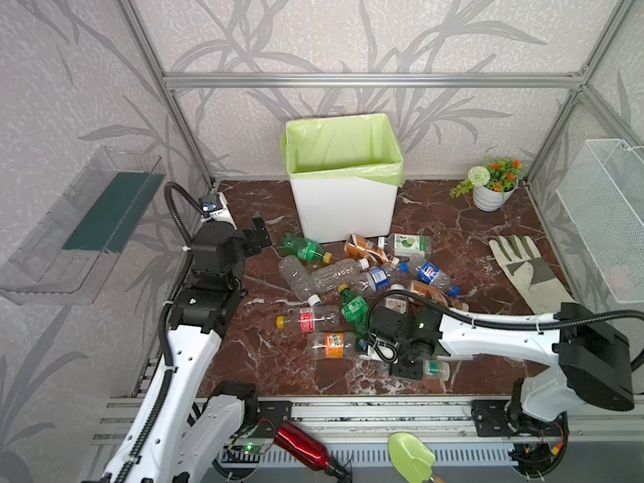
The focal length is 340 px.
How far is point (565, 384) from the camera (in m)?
0.503
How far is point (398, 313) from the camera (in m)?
0.655
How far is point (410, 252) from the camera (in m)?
1.001
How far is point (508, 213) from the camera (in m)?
1.141
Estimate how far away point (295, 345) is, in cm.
86.0
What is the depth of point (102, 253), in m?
0.599
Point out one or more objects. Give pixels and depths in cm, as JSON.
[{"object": "red metal bottle", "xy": [290, 436], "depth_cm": 70.3}, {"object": "green plastic trowel", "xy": [414, 461], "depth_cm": 70.0}, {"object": "white pot with flowers", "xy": [490, 184], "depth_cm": 104.6}]
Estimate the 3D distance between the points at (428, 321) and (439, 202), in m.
0.650
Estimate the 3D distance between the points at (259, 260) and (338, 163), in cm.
38.6
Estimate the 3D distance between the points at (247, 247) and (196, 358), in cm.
24.1
